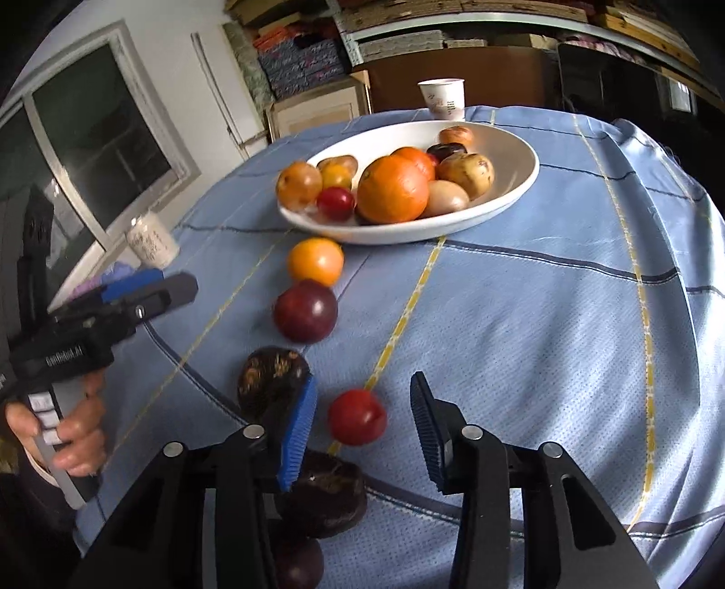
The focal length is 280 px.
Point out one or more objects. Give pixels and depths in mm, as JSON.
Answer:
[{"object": "dark wrinkled fruit", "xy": [271, 380], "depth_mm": 140}, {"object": "small red fruit", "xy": [357, 416], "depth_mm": 115}]

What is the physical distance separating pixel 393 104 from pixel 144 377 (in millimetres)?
1368

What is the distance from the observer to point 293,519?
0.087 meters

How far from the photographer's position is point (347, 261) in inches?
8.45

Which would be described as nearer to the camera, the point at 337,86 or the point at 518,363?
the point at 518,363

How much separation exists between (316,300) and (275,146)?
0.618 metres

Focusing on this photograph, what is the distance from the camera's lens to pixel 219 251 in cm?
30.5

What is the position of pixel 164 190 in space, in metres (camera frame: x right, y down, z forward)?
(-1.025, -0.611, 1.066)

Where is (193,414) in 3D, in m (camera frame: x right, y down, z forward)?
(-0.123, 0.076, 0.163)

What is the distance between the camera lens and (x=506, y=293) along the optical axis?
0.510 ft

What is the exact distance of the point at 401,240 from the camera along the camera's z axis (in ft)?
0.608

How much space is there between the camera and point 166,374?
7.78 inches

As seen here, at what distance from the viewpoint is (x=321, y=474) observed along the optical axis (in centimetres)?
10.2

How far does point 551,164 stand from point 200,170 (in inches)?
59.40

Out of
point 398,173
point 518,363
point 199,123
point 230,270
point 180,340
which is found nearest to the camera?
point 518,363

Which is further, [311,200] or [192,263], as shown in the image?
[192,263]

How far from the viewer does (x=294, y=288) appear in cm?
15.9

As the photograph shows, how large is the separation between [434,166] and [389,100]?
1.194m
